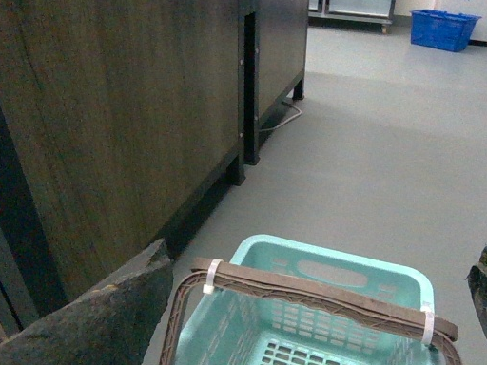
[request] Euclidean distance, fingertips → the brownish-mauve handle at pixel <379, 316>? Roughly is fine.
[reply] 28cm
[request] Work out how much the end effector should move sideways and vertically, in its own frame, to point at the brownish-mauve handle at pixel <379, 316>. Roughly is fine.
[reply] right: 7cm / down: 21cm
